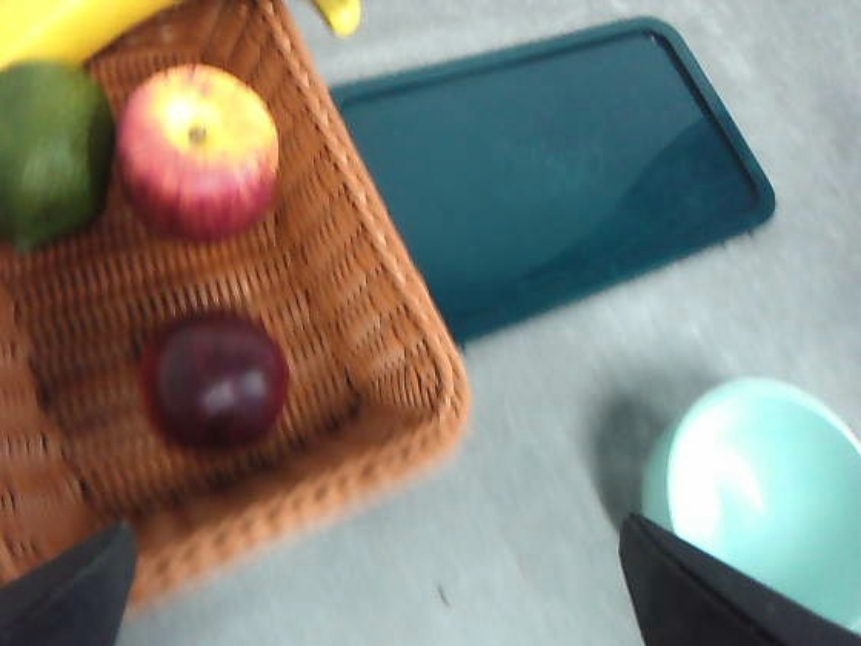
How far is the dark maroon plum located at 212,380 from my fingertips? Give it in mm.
161
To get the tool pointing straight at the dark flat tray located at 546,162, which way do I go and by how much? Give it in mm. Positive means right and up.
[98, 41]
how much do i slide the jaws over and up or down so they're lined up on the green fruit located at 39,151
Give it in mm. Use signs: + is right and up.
[-140, 54]
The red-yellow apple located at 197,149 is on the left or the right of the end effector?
left
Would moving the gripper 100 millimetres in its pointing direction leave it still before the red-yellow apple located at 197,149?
Yes.
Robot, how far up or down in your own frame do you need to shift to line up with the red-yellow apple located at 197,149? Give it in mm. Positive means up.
55
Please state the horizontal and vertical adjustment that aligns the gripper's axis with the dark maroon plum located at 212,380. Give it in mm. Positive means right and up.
[-65, -27]
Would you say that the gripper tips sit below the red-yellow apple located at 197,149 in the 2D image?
Yes.
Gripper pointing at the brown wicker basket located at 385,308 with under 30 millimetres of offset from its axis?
Yes.
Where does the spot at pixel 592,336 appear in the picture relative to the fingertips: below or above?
Above.
